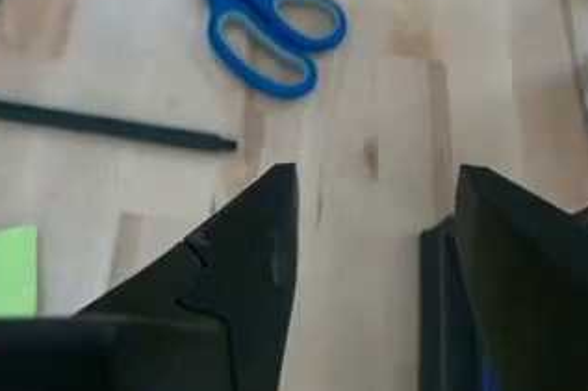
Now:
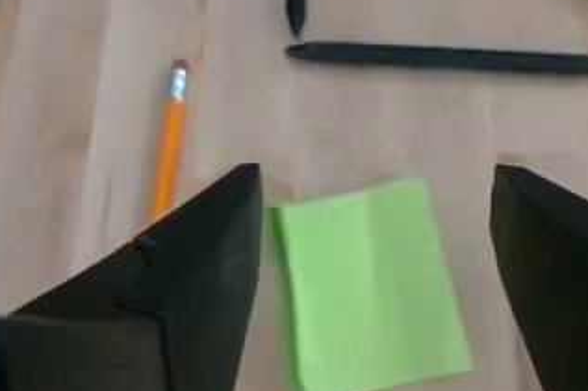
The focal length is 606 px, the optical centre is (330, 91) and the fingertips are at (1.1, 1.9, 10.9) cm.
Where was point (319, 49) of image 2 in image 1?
out of view
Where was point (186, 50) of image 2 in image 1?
out of view
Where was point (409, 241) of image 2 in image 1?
[11, 285]
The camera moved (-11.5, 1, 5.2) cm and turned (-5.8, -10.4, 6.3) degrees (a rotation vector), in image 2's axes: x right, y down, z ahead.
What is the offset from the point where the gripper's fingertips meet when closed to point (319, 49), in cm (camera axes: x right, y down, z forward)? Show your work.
Same point in image 1: out of view, so can't triangulate
Estimated depth ≈ 27.3 cm
Right of the camera = (x - centre x) × depth / focal length = (319 - 330) × 27.3 / 606 = -0.5 cm
Down from the camera = (y - centre y) × depth / focal length = (49 - 91) × 27.3 / 606 = -1.9 cm
Offset = (right, down, depth) - fingertips = (-0.5, -1.9, 27.3) - (1.1, 1.9, 10.9) = (-1.6, -3.8, 16.4) cm
Is that point where the fingertips would close? no
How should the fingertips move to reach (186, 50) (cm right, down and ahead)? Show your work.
Same point in image 1: out of view, so can't triangulate
Estimated depth ≈ 27.9 cm
Right of the camera = (x - centre x) × depth / focal length = (186 - 330) × 27.9 / 606 = -6.6 cm
Down from the camera = (y - centre y) × depth / focal length = (50 - 91) × 27.9 / 606 = -1.9 cm
Offset = (right, down, depth) - fingertips = (-6.6, -1.9, 27.9) - (1.1, 1.9, 10.9) = (-7.7, -3.8, 17.0) cm
Is that point where the fingertips would close? no
